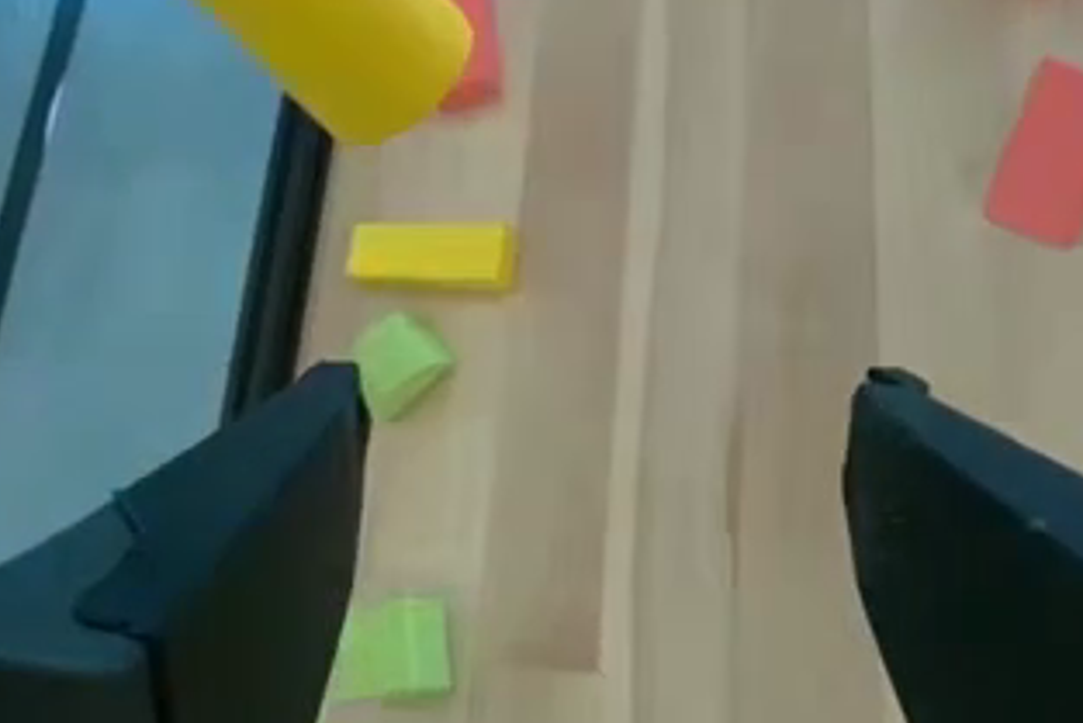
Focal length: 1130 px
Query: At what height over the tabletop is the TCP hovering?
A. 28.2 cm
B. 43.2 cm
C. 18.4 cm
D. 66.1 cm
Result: A.
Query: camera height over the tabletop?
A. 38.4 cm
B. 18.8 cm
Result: A.
